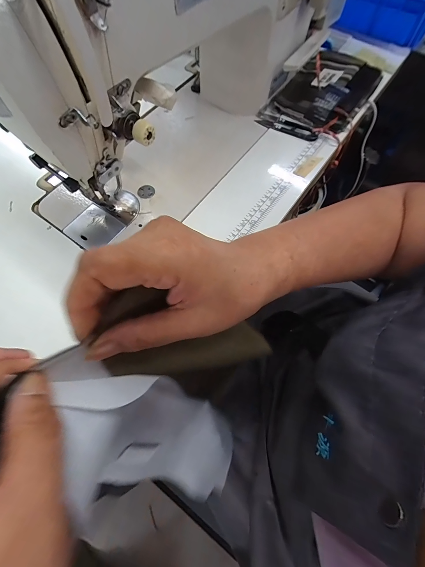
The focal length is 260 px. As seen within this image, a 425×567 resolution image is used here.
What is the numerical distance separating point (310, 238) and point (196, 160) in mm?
265

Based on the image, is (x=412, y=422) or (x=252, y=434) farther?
(x=252, y=434)

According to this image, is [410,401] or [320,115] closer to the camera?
[410,401]

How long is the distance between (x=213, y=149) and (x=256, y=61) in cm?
12.7

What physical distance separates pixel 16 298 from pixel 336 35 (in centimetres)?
72.1

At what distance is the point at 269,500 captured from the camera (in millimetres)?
300

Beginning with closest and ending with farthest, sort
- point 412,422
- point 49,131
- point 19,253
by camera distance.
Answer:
point 412,422 < point 49,131 < point 19,253

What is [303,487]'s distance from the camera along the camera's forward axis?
21.3cm

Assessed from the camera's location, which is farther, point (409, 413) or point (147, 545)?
point (147, 545)

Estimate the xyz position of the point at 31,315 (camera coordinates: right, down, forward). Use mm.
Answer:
(-208, 37, 294)

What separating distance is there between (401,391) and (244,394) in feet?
0.719

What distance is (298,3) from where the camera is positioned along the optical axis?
0.344 m

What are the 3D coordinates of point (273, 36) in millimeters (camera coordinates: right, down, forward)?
(83, -335, 344)

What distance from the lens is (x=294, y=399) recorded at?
0.980 ft

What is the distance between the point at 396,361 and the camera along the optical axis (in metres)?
0.184

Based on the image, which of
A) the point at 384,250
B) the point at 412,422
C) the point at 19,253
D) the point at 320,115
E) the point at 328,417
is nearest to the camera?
the point at 412,422

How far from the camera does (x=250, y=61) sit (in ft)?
1.177

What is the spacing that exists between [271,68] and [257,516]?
0.605 m

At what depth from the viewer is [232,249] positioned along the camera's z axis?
0.171m

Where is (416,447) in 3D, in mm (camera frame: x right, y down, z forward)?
(122, 98, 156)

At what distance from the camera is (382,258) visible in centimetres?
25.8

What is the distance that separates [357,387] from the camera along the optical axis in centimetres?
20.0

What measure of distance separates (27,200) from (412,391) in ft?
1.536
